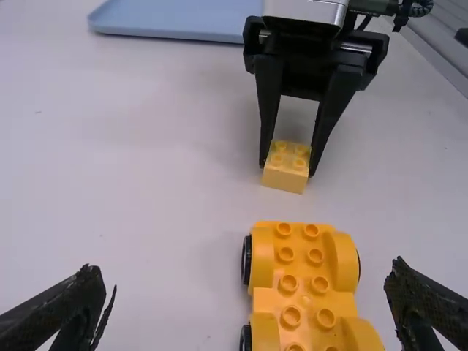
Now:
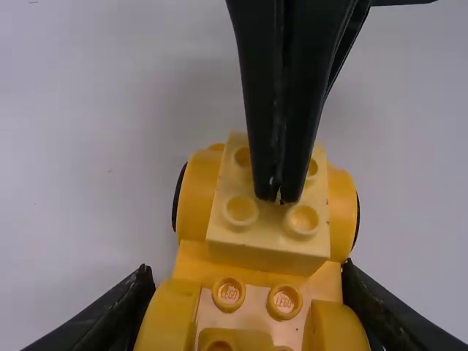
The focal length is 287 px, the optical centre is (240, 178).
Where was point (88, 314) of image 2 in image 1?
on the gripper
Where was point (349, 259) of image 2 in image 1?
on the gripper
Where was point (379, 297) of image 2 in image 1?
on the gripper
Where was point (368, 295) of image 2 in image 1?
on the gripper
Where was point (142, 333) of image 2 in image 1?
on the gripper
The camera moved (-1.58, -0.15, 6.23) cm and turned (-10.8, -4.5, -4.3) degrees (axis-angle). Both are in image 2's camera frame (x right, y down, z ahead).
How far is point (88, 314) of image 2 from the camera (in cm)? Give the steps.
Match in image 1: it moves with the camera, so can't triangulate
Depth by eye ≈ 6.3 cm
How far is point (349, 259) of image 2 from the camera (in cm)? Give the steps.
Match in image 1: it moves with the camera, so can't triangulate
Depth by eye ≈ 9.1 cm
